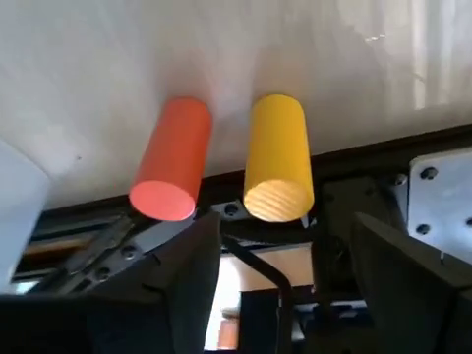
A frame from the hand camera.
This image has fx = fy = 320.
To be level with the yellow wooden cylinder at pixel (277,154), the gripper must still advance 3.6 cm.
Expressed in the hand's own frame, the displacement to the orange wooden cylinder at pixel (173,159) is 4.6 cm left, 1.2 cm up and 4.1 cm forward.
